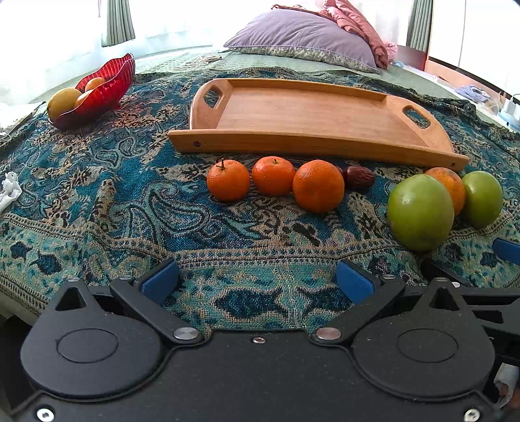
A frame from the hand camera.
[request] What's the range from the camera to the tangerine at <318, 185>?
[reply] about 17 cm
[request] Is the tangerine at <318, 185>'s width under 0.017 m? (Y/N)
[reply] N
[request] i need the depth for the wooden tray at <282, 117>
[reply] about 31 cm
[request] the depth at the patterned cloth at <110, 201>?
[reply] about 18 cm
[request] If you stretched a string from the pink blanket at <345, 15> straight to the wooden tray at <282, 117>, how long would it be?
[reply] about 108 cm
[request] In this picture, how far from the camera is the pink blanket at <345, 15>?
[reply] about 88 cm
